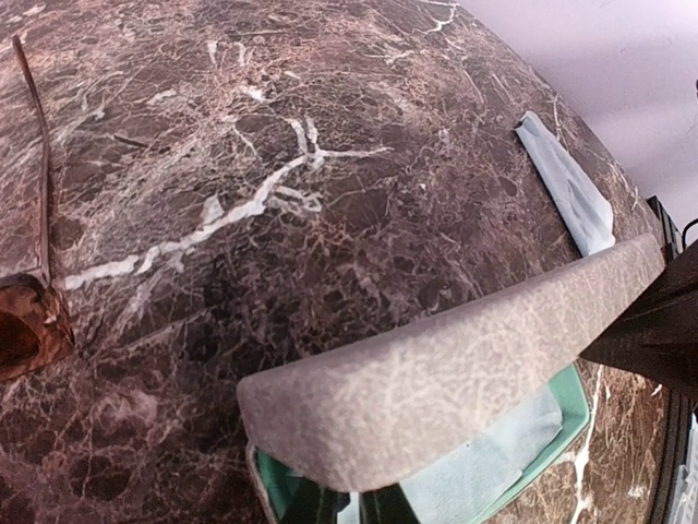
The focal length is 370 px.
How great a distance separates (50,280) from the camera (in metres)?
0.101

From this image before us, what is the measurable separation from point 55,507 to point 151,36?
221 millimetres

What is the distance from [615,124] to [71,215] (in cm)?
58.6

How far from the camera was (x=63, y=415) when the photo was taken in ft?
0.286

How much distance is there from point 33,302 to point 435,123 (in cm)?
22.9

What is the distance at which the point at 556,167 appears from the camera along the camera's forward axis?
0.263 m

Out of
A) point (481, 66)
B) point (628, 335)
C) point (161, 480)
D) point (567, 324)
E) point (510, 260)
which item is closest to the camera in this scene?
point (567, 324)

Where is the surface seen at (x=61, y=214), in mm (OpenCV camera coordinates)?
(-103, -18, 111)

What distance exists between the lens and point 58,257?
105 millimetres

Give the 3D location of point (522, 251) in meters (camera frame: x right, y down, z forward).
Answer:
(0.109, -0.007, 0.205)

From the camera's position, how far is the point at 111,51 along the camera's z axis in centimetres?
15.0

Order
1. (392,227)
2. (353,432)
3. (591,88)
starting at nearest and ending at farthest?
(353,432) → (392,227) → (591,88)

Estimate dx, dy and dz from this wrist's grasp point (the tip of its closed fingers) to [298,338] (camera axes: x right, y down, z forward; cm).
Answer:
(-1.7, -2.7, 3.8)

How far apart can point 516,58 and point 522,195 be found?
269 millimetres

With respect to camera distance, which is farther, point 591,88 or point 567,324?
point 591,88

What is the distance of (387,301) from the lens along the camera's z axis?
15.2cm

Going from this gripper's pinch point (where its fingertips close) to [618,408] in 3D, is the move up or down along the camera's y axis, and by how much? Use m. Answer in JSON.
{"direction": "down", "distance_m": 0.044}

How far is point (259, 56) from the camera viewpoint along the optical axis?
0.188 metres

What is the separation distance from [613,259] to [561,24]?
1.573 ft

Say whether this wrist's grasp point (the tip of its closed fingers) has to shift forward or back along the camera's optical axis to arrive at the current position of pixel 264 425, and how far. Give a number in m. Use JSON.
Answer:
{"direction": "back", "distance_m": 0.024}

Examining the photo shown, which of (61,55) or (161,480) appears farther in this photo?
(61,55)

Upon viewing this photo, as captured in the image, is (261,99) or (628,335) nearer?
(628,335)

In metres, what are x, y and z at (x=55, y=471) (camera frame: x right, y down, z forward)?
(-0.087, 0.063, 0.078)

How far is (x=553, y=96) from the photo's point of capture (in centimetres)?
37.6

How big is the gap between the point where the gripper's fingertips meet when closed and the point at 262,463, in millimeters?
27

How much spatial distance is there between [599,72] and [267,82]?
0.461 meters

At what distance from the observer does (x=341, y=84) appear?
204 mm
